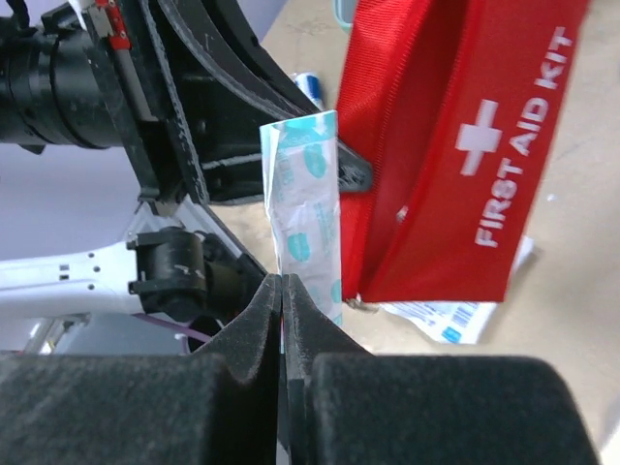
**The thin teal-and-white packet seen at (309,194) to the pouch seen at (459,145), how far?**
About 91 millimeters apart.

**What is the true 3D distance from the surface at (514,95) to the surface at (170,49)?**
149 millimeters or so.

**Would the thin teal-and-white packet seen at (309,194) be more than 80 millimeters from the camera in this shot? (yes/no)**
Yes.

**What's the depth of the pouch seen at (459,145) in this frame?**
Approximately 192 millimeters.

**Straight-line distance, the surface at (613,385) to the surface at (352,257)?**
About 236 millimeters, straight-line.

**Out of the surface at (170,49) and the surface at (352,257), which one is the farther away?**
The surface at (352,257), I'd say.

